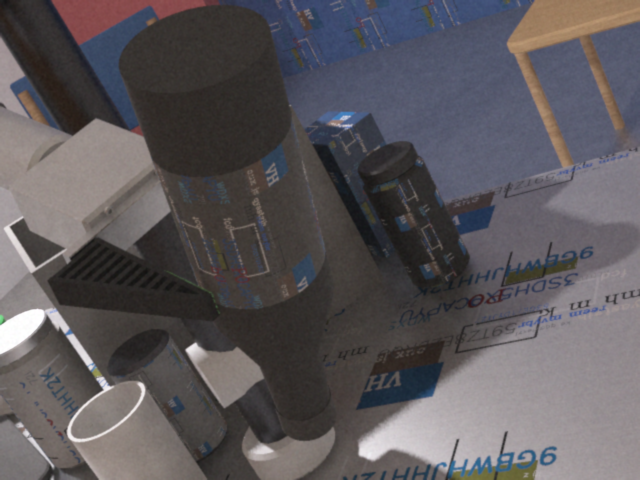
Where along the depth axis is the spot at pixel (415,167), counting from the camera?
The scene depth at the spot at pixel (415,167) is 103.9 centimetres.
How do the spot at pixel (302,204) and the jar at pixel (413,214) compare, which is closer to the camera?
Looking at the spot at pixel (302,204) and the jar at pixel (413,214), what sits nearer the lens is the spot at pixel (302,204).
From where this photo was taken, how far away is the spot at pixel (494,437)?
Judging by eye, the spot at pixel (494,437) is 84.6 centimetres from the camera.
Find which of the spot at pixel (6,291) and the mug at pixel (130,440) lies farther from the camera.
In terms of distance to the camera, between the spot at pixel (6,291) and the mug at pixel (130,440) the larger belongs to the spot at pixel (6,291).
